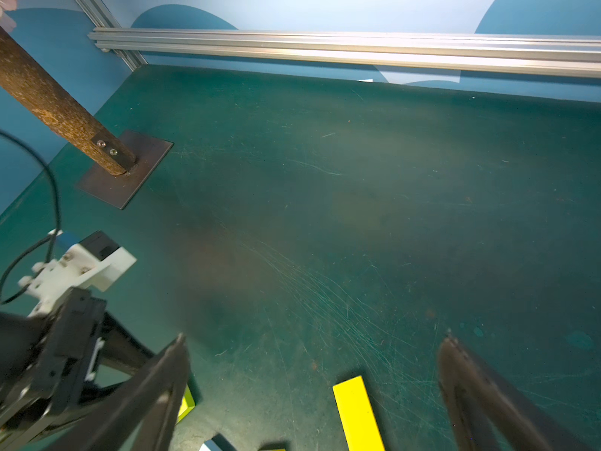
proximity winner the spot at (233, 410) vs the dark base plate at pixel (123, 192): spot at (233, 410)
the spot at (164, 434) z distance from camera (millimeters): 85
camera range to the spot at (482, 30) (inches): 13.3
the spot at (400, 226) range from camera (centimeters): 32.5
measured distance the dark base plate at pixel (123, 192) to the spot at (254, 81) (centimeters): 32.8
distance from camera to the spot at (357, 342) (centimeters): 27.9
